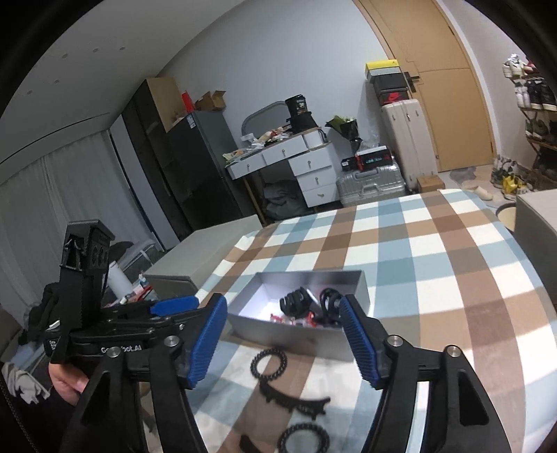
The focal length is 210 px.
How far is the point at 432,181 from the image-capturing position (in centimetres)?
115.3

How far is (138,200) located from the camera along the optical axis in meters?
2.753

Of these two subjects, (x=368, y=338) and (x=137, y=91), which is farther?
(x=137, y=91)

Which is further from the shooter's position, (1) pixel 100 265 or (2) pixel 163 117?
(2) pixel 163 117

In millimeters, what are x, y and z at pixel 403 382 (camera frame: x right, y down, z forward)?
(40, 48, 53)

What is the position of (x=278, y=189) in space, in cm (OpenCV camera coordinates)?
(-5.9, -51.0, 208.7)

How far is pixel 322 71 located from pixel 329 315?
2158mm

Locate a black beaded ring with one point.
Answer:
(268,362)

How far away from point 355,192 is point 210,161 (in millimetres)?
1403

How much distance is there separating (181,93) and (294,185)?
2021mm

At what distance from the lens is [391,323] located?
0.233 m

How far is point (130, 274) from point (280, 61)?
2397 millimetres

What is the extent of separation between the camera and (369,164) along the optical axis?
129.6 centimetres

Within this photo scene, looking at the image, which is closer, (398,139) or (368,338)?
(368,338)

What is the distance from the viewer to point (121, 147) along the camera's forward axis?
2.316m

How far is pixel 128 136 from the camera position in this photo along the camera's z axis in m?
2.188

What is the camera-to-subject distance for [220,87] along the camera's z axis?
6.328 ft

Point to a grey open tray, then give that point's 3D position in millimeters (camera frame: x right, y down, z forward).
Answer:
(362, 282), at (94, 50, 244)

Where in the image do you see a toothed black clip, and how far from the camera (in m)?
(296, 401), 0.182 m

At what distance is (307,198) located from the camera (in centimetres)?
184.7
